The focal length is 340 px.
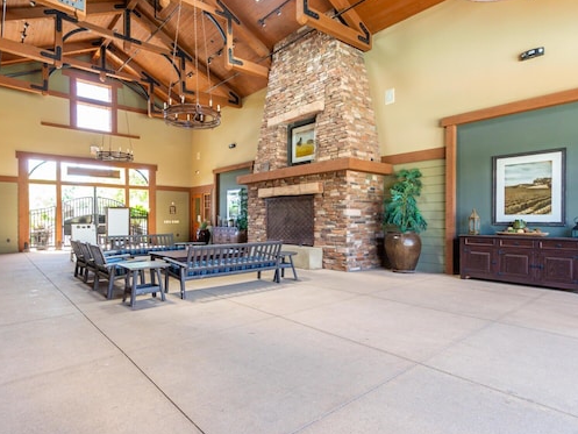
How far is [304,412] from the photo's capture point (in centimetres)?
195

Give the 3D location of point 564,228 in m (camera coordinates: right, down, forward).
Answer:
(4.40, 0.19, 5.78)

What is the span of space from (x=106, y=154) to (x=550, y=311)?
12.1 metres

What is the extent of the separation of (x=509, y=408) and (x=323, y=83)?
293 inches

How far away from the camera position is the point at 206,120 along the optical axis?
8.50 m

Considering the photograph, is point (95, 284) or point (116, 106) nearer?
point (95, 284)

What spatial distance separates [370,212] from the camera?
26.0 ft

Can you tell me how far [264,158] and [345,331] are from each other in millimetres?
7072

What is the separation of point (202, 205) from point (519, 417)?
1386cm

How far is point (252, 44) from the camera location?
988 cm

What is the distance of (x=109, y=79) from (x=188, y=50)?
4121 millimetres

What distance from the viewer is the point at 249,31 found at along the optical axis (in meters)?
9.62

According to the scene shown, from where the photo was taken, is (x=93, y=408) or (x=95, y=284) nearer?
(x=93, y=408)

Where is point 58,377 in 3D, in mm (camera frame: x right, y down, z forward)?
(-1631, 1136, 2279)

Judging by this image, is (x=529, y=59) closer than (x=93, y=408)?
No

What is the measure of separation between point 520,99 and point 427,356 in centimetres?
551

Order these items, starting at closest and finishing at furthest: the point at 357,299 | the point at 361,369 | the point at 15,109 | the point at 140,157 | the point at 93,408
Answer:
the point at 93,408 < the point at 361,369 < the point at 357,299 < the point at 15,109 < the point at 140,157

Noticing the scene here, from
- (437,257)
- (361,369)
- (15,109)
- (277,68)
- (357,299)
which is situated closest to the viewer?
(361,369)

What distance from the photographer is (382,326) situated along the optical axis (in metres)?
3.58

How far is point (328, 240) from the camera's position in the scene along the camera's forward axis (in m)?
7.72

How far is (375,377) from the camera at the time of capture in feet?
7.90

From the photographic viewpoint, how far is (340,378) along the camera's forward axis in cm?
238

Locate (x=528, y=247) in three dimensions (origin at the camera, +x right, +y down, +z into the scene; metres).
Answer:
(3.79, 0.49, 5.68)
